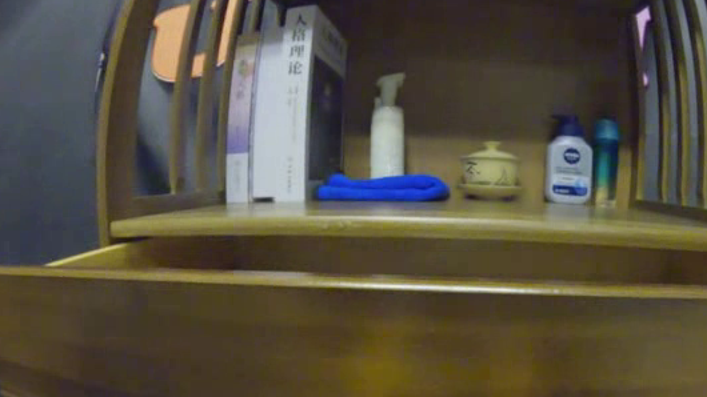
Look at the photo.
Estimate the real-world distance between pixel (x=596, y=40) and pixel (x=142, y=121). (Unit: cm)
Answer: roughly 108.8 centimeters
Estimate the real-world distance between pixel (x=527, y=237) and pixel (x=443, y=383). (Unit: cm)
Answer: roughly 14.4 centimeters
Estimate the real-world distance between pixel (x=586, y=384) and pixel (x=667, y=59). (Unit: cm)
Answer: roughly 50.8 centimeters
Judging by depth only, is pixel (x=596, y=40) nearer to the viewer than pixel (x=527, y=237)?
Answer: no
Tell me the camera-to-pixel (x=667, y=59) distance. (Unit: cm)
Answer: roughly 40.6 centimeters
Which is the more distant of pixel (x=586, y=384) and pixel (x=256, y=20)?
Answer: pixel (x=256, y=20)
